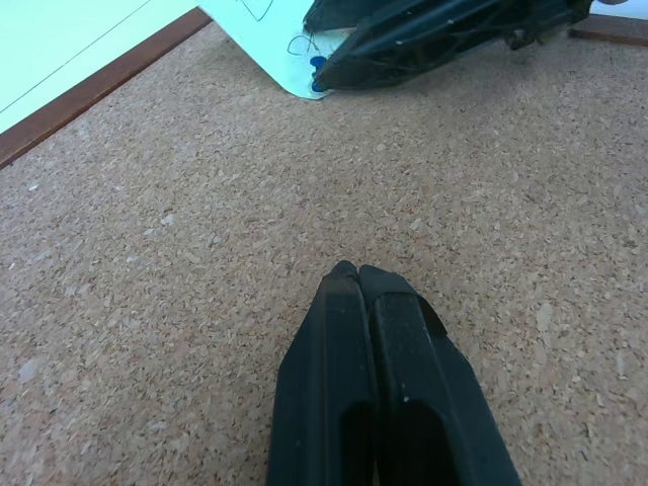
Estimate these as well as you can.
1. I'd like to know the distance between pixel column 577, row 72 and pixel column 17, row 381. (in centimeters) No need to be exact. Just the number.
21
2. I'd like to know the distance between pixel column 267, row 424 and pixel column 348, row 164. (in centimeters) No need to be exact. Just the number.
8
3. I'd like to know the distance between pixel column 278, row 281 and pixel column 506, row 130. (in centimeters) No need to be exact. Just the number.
10
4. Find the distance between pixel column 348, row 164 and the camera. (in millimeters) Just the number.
136
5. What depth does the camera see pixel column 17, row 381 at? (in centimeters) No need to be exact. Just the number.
10
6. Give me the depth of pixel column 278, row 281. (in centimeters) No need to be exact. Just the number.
11
